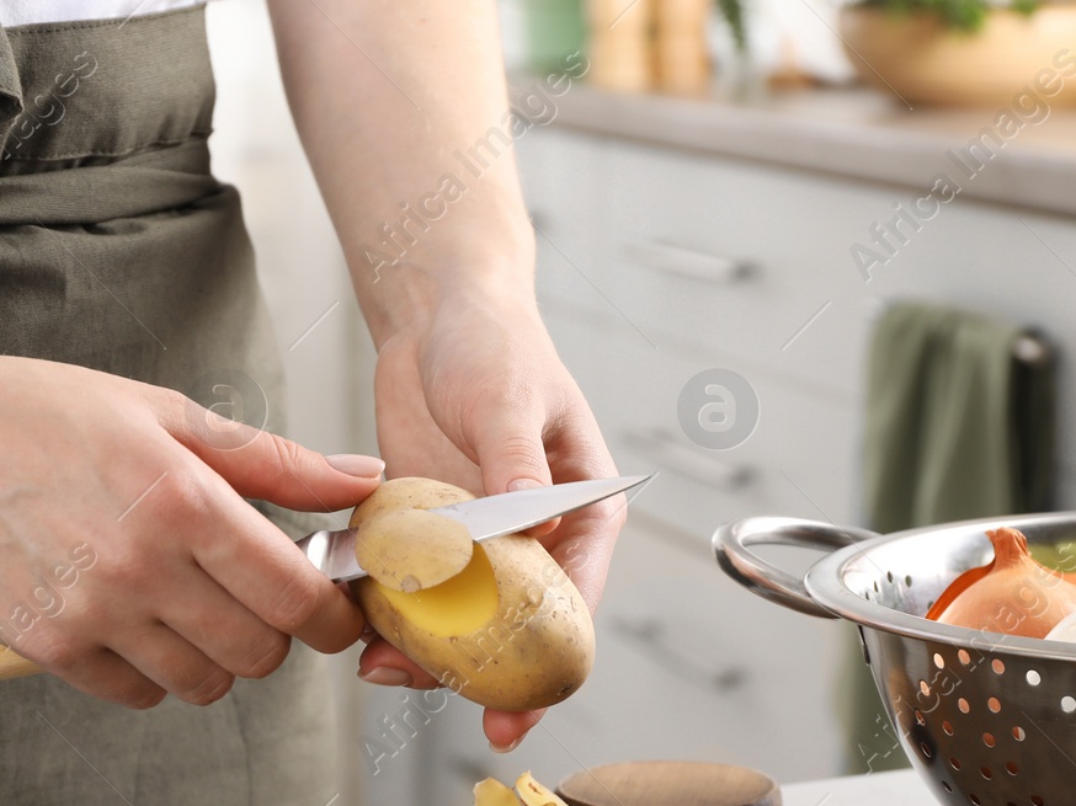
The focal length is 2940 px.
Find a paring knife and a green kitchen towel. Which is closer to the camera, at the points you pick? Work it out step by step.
Paring knife: at (321, 551), depth ≈ 87.7 cm
Green kitchen towel: at (944, 452), depth ≈ 171.7 cm
Depths: 87.7 < 171.7
Answer: paring knife
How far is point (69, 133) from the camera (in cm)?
102.1
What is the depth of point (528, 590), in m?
0.85
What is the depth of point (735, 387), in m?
2.01
